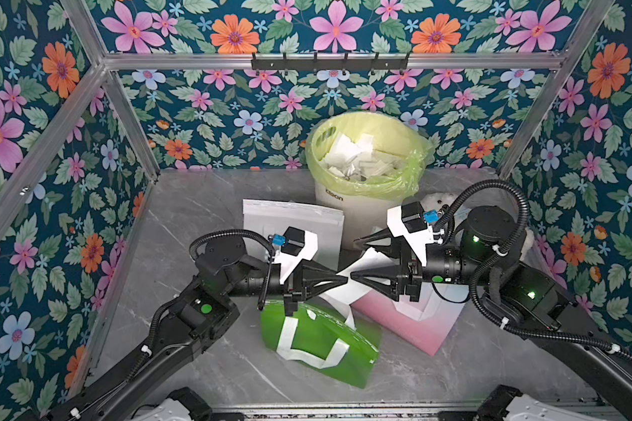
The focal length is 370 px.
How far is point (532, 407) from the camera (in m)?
0.62
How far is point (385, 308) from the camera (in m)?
0.82
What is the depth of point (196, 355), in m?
0.52
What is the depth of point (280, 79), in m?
1.01
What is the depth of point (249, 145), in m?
1.19
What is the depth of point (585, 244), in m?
0.92
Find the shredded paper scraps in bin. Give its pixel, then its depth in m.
(359, 159), 1.018 m
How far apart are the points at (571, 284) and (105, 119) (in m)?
1.33
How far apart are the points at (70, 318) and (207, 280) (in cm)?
54.9
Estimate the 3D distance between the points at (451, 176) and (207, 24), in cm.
86.4
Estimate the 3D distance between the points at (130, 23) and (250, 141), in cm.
44.3
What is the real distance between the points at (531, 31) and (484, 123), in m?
0.29
